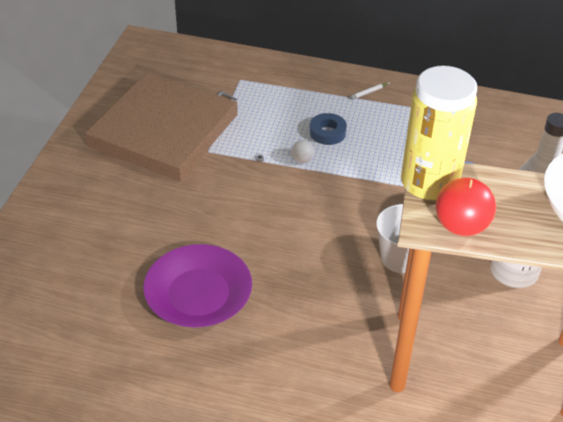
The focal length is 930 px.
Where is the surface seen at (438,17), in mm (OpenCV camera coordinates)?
(340, -420, 2010)

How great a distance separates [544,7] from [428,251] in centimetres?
105.1

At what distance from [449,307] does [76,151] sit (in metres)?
0.695

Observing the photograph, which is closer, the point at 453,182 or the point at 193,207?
the point at 453,182

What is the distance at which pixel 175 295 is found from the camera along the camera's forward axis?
1389 millimetres

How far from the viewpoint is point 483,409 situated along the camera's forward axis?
1.263m

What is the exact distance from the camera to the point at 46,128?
285.7cm

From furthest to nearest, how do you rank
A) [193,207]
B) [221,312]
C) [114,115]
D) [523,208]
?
[114,115], [193,207], [221,312], [523,208]

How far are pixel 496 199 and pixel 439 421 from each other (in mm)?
329

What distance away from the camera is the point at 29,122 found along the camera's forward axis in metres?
2.876

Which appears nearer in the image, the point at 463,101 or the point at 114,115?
the point at 463,101

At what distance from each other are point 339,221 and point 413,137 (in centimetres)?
46.2

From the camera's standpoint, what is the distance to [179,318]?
1348mm

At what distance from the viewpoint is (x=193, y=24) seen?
7.221ft

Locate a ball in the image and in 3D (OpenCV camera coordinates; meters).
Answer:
[303,151], at (0.037, -0.101, 1.575)

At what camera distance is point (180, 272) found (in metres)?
1.421

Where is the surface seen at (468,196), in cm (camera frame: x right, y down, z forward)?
(20.8, -1.6, 103.2)

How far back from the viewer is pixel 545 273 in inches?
56.53
